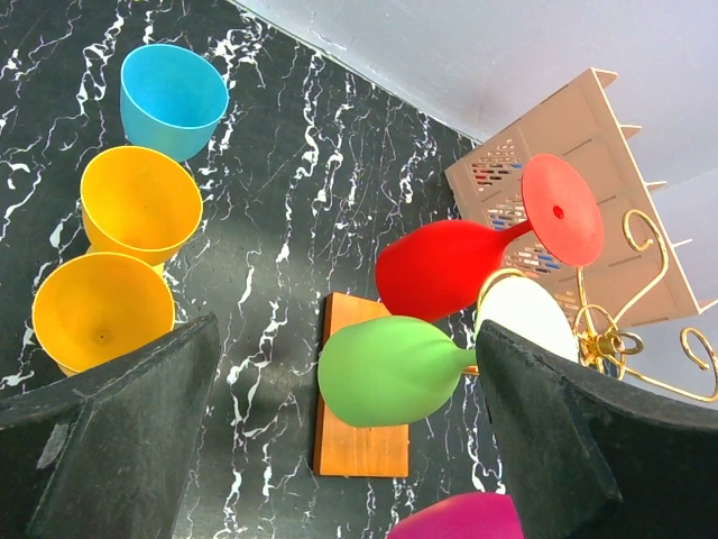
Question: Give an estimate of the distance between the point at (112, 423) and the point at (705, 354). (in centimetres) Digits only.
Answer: 97.5

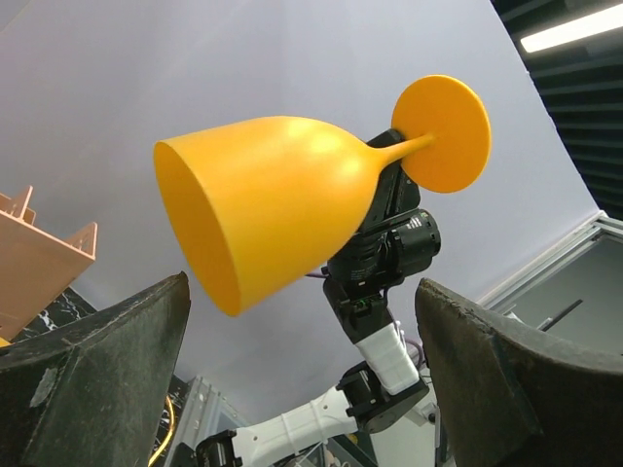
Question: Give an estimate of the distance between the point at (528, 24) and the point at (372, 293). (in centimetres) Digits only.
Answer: 299.8

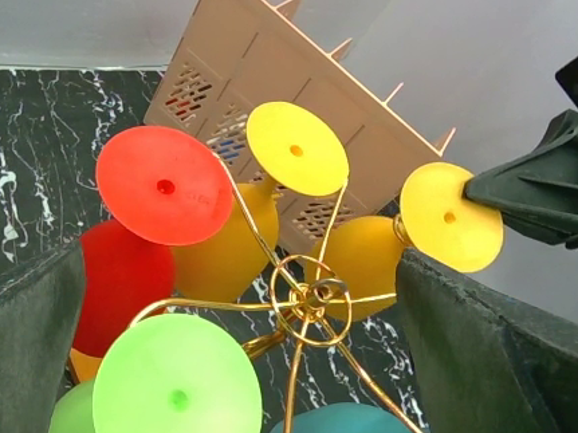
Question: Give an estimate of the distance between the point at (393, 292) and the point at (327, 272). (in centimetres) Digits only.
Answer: 4.7

